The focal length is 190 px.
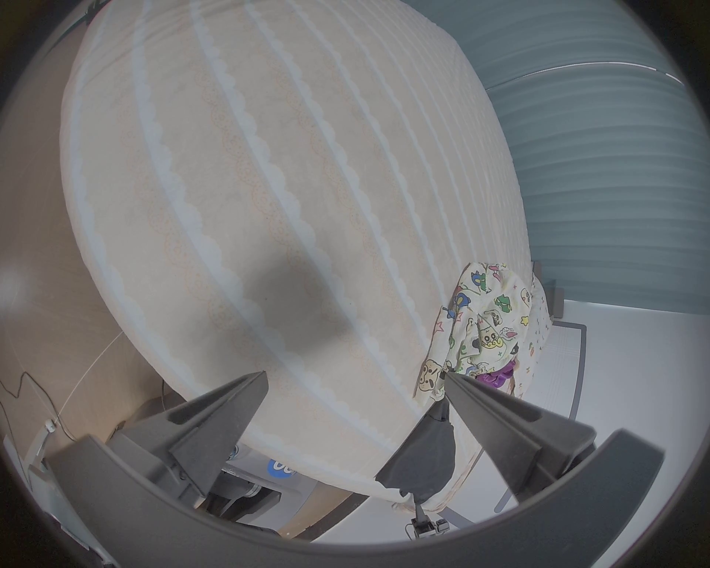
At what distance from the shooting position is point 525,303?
343 millimetres

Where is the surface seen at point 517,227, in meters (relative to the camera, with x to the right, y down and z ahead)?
(0.733, -0.251, 0.677)

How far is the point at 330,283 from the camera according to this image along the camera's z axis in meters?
0.181

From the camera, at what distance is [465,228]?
33.6 cm

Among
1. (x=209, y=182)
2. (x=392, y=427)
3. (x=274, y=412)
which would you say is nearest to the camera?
(x=209, y=182)

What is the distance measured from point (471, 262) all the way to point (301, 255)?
34.8cm

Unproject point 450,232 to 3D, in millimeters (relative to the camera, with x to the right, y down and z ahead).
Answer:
(168, -90, 304)

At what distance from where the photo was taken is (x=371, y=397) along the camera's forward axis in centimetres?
22.2

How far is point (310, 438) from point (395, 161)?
1.148ft

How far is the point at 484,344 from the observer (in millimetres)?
270

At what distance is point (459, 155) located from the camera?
32.6cm

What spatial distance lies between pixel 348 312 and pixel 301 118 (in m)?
0.201

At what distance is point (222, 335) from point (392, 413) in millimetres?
252

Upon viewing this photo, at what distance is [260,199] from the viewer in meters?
0.139

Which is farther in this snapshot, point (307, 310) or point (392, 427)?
point (392, 427)

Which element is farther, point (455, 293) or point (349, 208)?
point (455, 293)

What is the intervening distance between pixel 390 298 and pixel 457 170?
12.05 inches

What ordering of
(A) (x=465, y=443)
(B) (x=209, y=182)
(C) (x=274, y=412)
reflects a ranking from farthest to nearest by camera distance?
(A) (x=465, y=443) → (C) (x=274, y=412) → (B) (x=209, y=182)

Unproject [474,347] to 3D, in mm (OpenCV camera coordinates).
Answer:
(177, 92, 244)

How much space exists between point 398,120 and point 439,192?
0.424 feet

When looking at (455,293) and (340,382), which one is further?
(455,293)

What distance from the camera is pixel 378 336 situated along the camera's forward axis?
22.2 cm

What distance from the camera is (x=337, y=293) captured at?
7.33 inches
